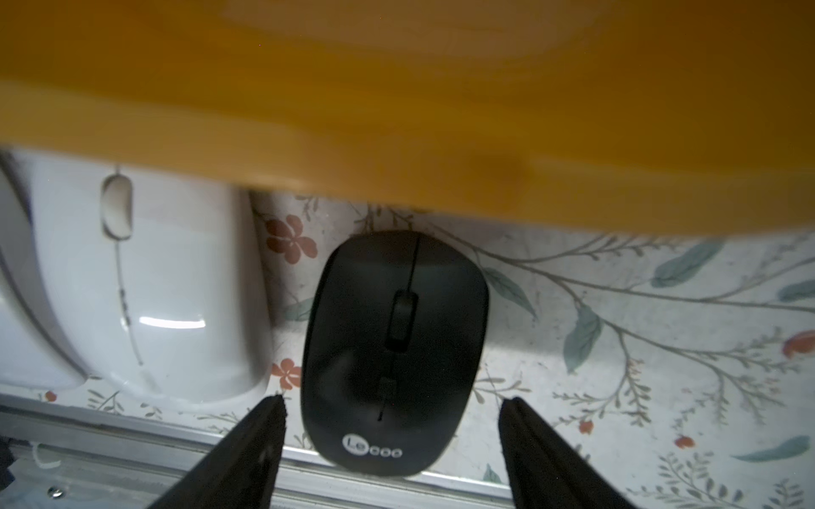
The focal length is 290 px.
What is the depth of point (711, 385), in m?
0.117
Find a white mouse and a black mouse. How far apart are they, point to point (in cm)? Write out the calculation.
White mouse: at (148, 253), depth ≈ 8.2 cm
Black mouse: at (397, 322), depth ≈ 9.0 cm
Gap across the image ≈ 7.4 cm
Depth gap = 9.0 − 8.2 = 0.8 cm
Distance = √(gap across the image² + depth gap²) = √(7.4² + 0.8²) = 7.4 cm
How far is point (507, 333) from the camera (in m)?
0.113
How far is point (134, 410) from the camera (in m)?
0.153
